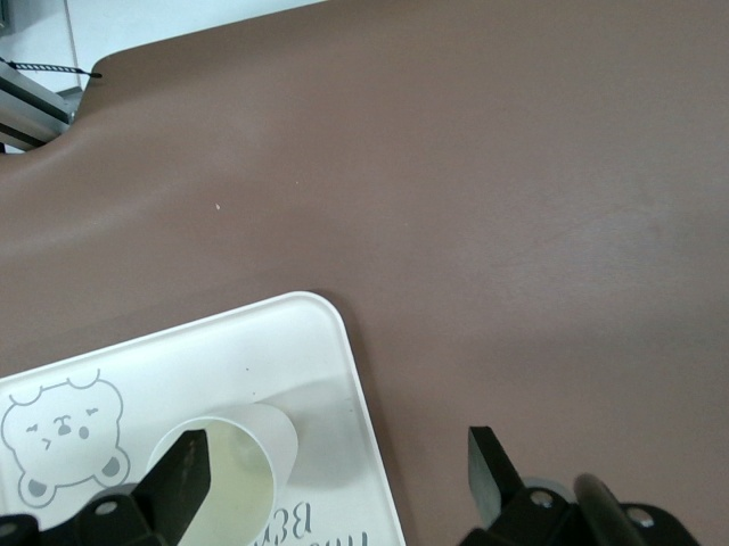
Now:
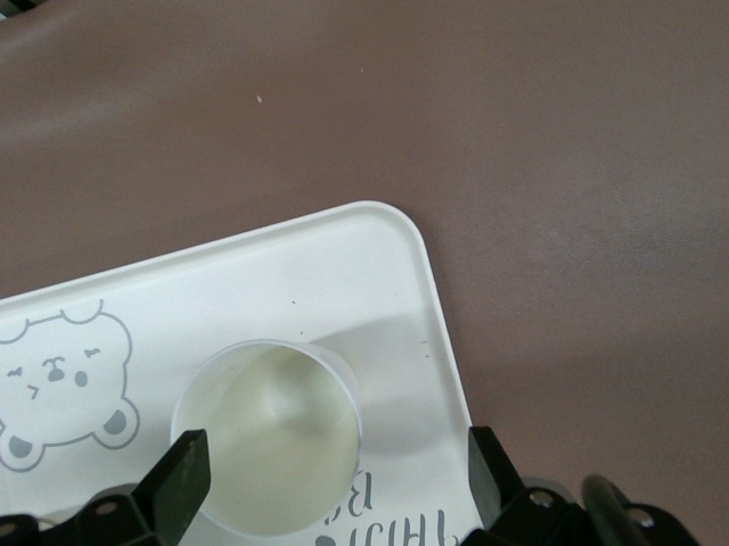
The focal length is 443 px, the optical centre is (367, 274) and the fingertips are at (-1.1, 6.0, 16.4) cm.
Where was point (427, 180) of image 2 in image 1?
[349, 271]
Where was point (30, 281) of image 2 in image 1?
[44, 356]
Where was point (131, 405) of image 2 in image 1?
[123, 453]
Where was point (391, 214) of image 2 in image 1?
[319, 301]
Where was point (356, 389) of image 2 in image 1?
[293, 439]
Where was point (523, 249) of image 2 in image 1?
[424, 324]
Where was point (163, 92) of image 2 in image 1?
[143, 203]
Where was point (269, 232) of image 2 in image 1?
[224, 317]
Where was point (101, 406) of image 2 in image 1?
[100, 454]
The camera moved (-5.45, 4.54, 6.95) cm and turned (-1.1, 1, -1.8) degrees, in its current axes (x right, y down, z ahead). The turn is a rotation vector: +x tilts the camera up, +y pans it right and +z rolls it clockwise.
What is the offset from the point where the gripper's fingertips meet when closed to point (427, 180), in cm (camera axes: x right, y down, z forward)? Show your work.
In image 1: (349, 271)
Lens distortion: small
Without the rotation = (349, 271) rotated by (1.1, -1, 1.8) degrees = (341, 262)
Parallax in x = 341 - 427 = -86 px
Pixels from centre = 341 - 367 = -26 px
Depth = (focal length · move right - pixels from centre · move ahead) / parallax = (443 · (-5.45) - (-26) · 6.95) / (-86) = (-2414.35 - (-180.7)) / (-86) = -2233.65 / (-86) = 26.0 cm
Right of the camera = (x - centre x) · depth / focal length = (427 - 367) · 26.0 / 443 = 3.5 cm
Down from the camera = (y - centre y) · depth / focal length = (180 - 274) · 26.0 / 443 = -5.5 cm
From the fingertips = (right, down, depth) - fingertips = (3.5, -5.5, 26.0) - (-1.1, 6.0, 16.4) = (4.6, -11.5, 9.6) cm
Between the fingers? no
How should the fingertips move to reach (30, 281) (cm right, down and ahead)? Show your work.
In image 1: (44, 356)
Lens distortion: small
Without the rotation = (44, 356) rotated by (1.1, -1, 1.8) degrees = (31, 338)
Parallax in y = 338 - 281 = 57 px
Pixels from centre = 338 - 274 = 64 px
Depth = (focal length · move down - pixels from centre · move ahead) / parallax = (443 · 4.54 - 64 · 6.95) / 57 = (2011.22 - 444.8) / 57 = 1566.42 / 57 = 27.5 cm
Right of the camera ≈ -21.3 cm
Down from the camera ≈ 0.4 cm
From the fingertips = (right, down, depth) - fingertips = (-21.3, 0.4, 27.5) - (-1.1, 6.0, 16.4) = (-20.2, -5.6, 11.1) cm
Between the fingers? no
